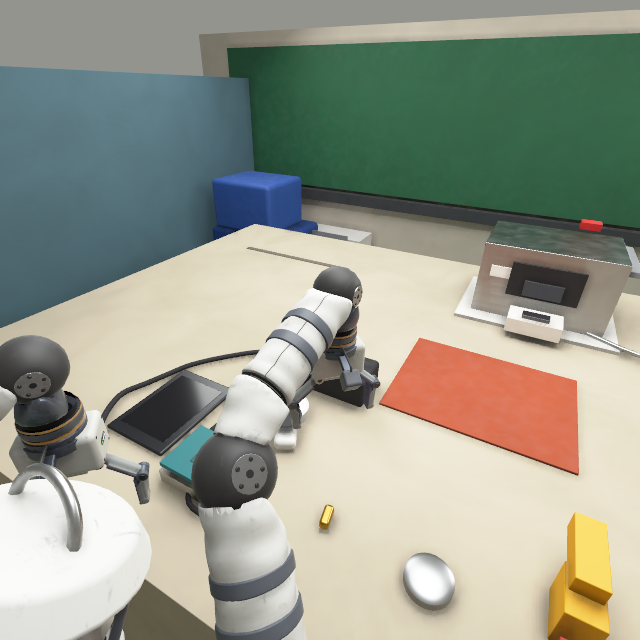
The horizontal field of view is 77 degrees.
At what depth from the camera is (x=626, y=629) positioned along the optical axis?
2.199 feet

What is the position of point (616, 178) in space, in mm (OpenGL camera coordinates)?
(1709, 816, -2299)

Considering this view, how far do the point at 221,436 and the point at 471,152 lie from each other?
2723 millimetres

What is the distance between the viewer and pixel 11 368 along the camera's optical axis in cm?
37.4

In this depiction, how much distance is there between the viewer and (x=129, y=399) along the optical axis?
1146 millimetres

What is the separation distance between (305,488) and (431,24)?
275.6 cm

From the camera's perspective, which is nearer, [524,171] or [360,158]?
[524,171]

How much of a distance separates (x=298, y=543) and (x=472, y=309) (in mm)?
1167

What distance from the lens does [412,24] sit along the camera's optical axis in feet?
8.118

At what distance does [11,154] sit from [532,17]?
2.787m

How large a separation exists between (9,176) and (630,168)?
325.1cm

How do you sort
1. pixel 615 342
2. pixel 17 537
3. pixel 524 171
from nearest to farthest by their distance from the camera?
pixel 17 537 → pixel 615 342 → pixel 524 171

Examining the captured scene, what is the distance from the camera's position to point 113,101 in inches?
88.06

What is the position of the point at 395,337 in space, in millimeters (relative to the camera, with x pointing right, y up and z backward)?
(276, -64, -1455)

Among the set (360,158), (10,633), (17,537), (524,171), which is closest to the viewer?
(10,633)

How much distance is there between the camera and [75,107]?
6.796ft

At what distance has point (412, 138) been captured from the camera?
2.732 metres

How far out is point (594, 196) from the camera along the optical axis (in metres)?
2.385

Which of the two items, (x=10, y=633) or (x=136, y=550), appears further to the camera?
(x=136, y=550)

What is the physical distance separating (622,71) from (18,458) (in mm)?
2926

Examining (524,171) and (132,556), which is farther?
(524,171)

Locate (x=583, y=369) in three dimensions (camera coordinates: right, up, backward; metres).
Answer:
(0.861, -0.162, -1.302)

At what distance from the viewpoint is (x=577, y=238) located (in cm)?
154.3
